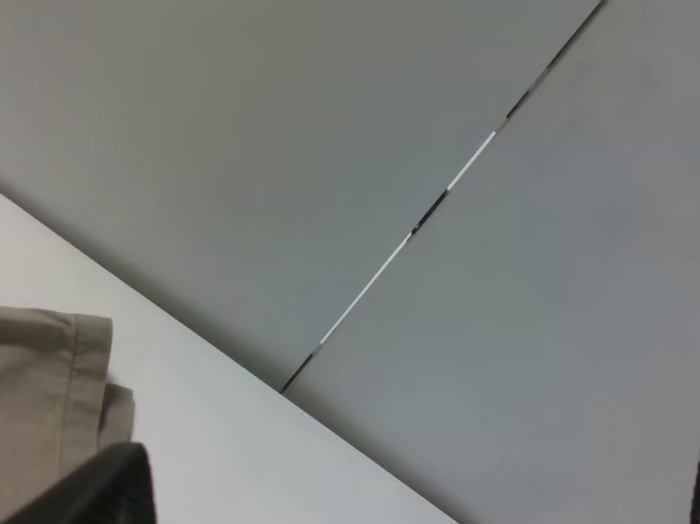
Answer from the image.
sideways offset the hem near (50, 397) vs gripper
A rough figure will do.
Left 22 centimetres.
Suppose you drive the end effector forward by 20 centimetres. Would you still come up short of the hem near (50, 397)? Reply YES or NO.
YES.
